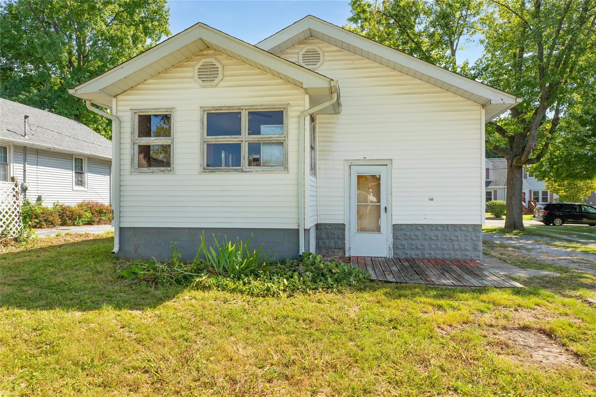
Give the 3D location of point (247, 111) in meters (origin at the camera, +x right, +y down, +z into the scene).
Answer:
(-0.92, -1.58, 5.99)

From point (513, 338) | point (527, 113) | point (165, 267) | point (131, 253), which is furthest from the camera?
point (527, 113)

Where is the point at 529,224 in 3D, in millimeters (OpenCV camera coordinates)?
(14014, 1565, 19984)

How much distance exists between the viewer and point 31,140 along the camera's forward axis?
12.4 meters

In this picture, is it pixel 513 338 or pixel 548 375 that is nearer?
pixel 548 375

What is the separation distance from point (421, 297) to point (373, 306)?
0.83m

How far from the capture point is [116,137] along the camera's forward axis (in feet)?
20.0

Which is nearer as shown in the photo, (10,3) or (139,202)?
(139,202)

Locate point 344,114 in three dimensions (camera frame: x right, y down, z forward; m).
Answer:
(1.00, -1.81, 7.11)

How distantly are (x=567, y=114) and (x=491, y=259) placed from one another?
387 inches

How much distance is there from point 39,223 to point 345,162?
11.9 meters

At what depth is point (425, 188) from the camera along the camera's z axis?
6945mm

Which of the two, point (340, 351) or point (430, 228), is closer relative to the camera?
point (340, 351)

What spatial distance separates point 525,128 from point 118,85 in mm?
14252

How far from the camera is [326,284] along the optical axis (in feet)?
15.8

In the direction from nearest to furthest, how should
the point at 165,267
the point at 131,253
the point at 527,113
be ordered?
1. the point at 165,267
2. the point at 131,253
3. the point at 527,113

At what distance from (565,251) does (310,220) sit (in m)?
7.73

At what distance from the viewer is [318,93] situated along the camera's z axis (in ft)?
19.2

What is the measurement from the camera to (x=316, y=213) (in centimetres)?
703

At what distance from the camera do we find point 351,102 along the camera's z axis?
23.3 ft

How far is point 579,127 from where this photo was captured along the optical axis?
41.6 feet

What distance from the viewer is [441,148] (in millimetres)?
6871

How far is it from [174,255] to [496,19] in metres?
15.8
